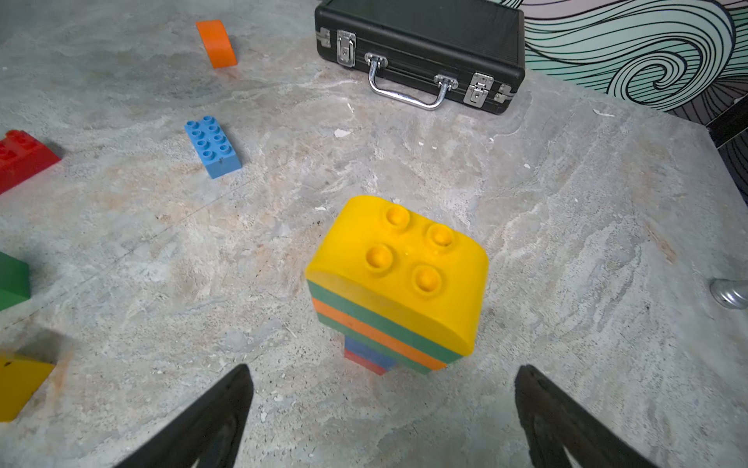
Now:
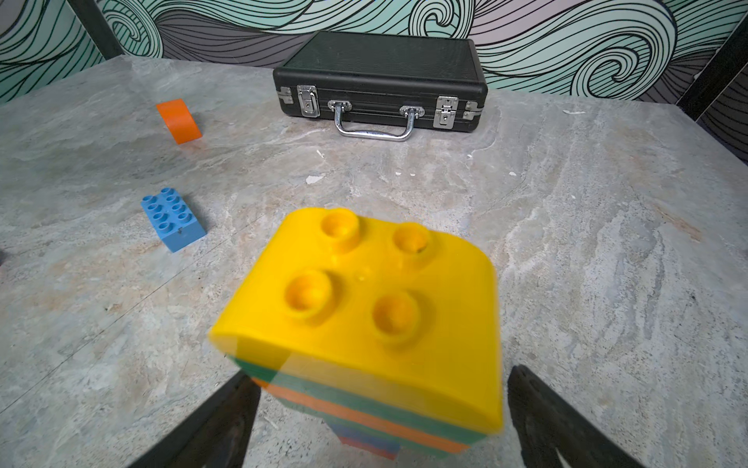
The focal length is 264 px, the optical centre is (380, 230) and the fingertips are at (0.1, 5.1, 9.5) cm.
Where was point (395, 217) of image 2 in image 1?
[412, 187]
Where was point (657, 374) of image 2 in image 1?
[596, 358]
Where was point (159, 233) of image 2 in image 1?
[203, 159]
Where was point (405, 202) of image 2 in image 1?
[423, 174]
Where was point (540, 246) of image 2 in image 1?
[533, 238]
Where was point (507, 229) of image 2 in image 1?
[508, 218]
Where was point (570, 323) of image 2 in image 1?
[539, 307]
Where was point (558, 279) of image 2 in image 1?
[541, 270]
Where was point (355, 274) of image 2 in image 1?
[403, 250]
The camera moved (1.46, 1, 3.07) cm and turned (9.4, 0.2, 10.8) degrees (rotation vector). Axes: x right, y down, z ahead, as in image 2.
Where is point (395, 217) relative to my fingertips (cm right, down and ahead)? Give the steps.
Same point in image 1: (412, 187)
Lens distortion: small, but non-square pixels can throw off triangulation
Depth by eye ≈ 27.8 cm
Right of the camera = (x - centre x) · depth / focal length = (395 - 380) · 27.8 / 264 = 1.6 cm
Down from the camera = (y - centre y) · depth / focal length = (217 - 230) · 27.8 / 264 = -1.4 cm
From the fingertips = (right, down, depth) - fingertips = (1.6, -1.4, 27.8) - (0.1, 5.1, 9.5) = (1.5, -6.5, 18.3) cm
Between the fingers? no
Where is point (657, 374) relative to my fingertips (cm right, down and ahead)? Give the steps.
Same point in image 1: (596, 358)
Lens distortion: small, but non-square pixels can throw off triangulation
Depth by eye ≈ 18.5 cm
Right of the camera ≈ 19.5 cm
Down from the camera ≈ 9.5 cm
From the fingertips = (right, down, depth) - fingertips = (19.5, 9.5, 18.5) - (0.1, 5.1, 9.5) = (19.4, 4.4, 9.0) cm
Between the fingers? no
